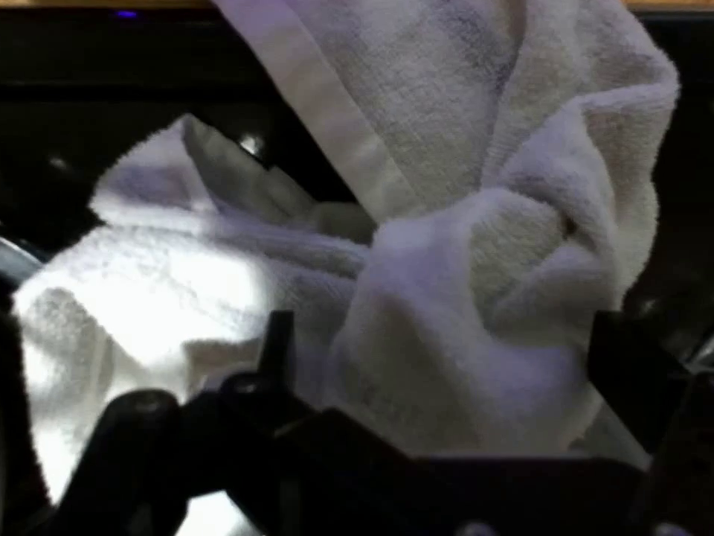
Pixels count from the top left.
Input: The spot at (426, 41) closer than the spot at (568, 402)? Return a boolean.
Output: false
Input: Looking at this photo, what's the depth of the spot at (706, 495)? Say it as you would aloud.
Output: seventy-eight millimetres
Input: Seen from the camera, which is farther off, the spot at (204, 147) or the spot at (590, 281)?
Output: the spot at (204, 147)
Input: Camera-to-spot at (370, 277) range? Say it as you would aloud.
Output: one hundred fifty millimetres
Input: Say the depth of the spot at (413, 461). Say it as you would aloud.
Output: eighty-eight millimetres
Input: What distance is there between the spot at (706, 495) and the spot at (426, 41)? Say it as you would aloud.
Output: one hundred forty-seven millimetres
